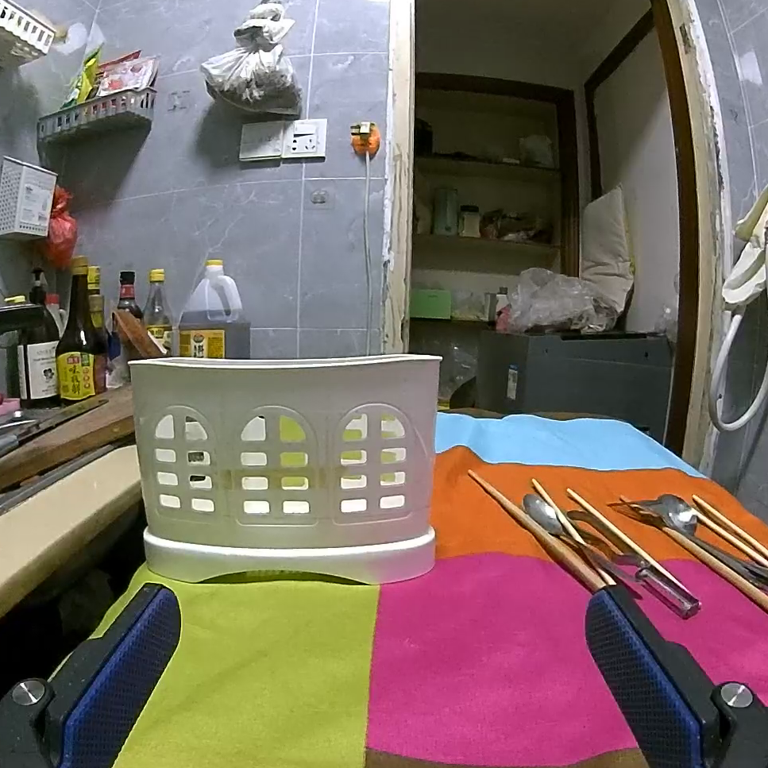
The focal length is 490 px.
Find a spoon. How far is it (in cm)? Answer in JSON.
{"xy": [677, 599], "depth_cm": 24.4}
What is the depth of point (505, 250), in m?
2.071
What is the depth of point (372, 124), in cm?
77.5
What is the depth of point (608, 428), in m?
0.596
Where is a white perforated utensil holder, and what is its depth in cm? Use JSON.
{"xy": [298, 466], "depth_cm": 25.8}
